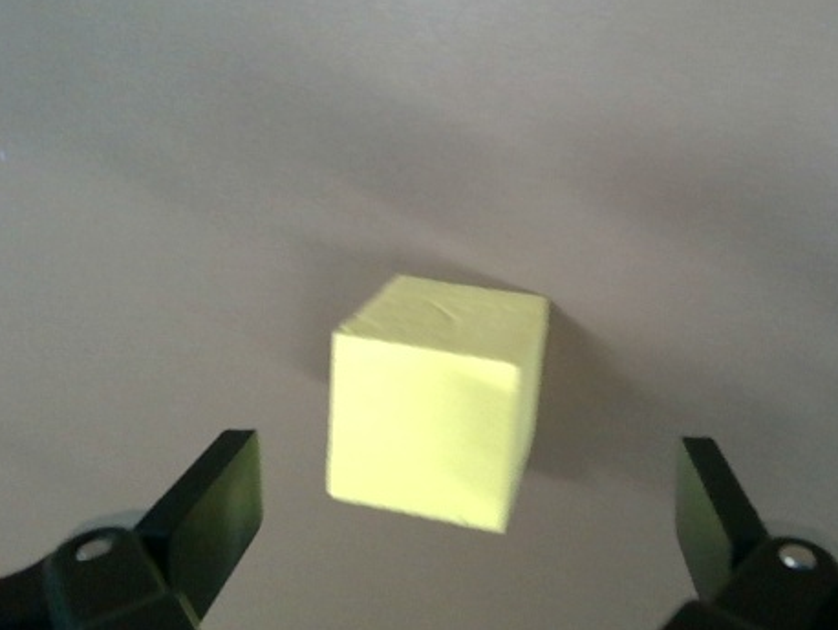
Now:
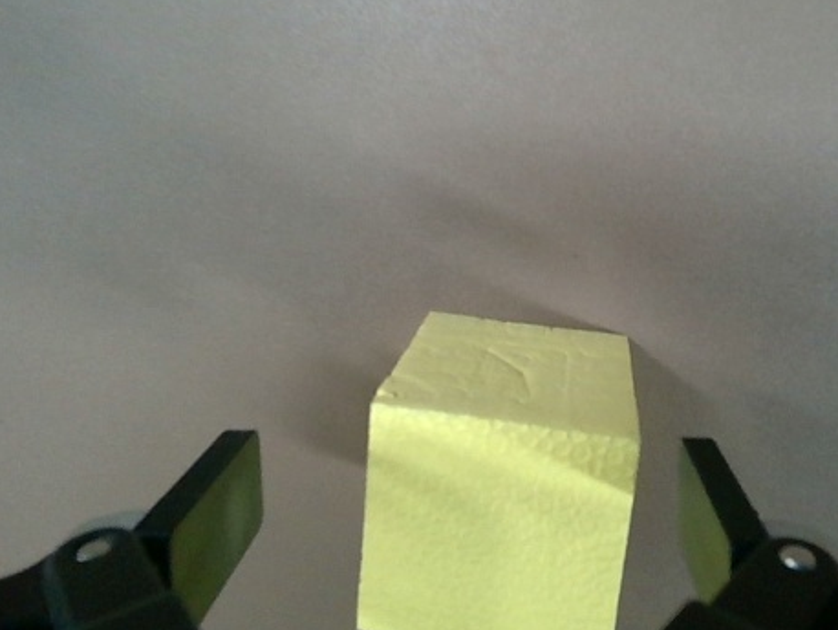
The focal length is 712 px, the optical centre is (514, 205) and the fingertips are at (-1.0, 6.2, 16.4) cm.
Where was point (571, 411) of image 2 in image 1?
[479, 346]
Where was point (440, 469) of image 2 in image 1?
[381, 382]
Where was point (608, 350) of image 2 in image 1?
[526, 307]
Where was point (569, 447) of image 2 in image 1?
[473, 370]
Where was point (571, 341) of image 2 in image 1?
[500, 299]
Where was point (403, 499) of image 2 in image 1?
[356, 403]
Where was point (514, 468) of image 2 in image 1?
[434, 383]
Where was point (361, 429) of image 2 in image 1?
[326, 353]
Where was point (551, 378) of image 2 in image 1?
[473, 323]
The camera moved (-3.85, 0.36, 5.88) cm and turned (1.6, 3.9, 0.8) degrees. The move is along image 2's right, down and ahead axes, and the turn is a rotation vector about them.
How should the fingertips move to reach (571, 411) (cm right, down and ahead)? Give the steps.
In image 1: (479, 346)
Lens distortion: small
Corrected for the turn = (479, 346) rotated by (-1.6, -3.9, -0.8) degrees = (432, 368)
Parallax in x = 432 - 571 = -139 px
Pixels from centre = 432 - 514 = -82 px
Depth = (focal length × move right - pixels from centre × move ahead) / parallax = (712 × (-3.85) - (-82) × 5.88) / (-139) = (-2741.2 - (-482.16)) / (-139) = -2259.04 / (-139) = 16.3 cm
Right of the camera = (x - centre x) × depth / focal length = (571 - 514) × 16.3 / 712 = 1.3 cm
Down from the camera = (y - centre y) × depth / focal length = (411 - 205) × 16.3 / 712 = 4.7 cm
Offset = (right, down, depth) - fingertips = (1.3, 4.7, 16.3) - (-1.0, 6.2, 16.4) = (2.3, -1.5, -0.1) cm
Between the fingers? maybe
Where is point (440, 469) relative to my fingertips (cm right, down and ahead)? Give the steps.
In image 1: (381, 382)
Lens distortion: small
Corrected for the turn = (381, 382) rotated by (-1.6, -3.9, -0.8) degrees = (332, 408)
Parallax in x = 332 - 440 = -108 px
Pixels from centre = 332 - 514 = -182 px
Depth = (focal length × move right - pixels from centre × move ahead) / parallax = (712 × (-3.85) - (-182) × 5.88) / (-108) = (-2741.2 - (-1070.16)) / (-108) = -1671.04 / (-108) = 15.5 cm
Right of the camera = (x - centre x) × depth / focal length = (440 - 514) × 15.5 / 712 = -1.6 cm
Down from the camera = (y - centre y) × depth / focal length = (469 - 205) × 15.5 / 712 = 5.7 cm
Offset = (right, down, depth) - fingertips = (-1.6, 5.7, 15.5) - (-1.0, 6.2, 16.4) = (-0.6, -0.5, -0.9) cm
Between the fingers? yes
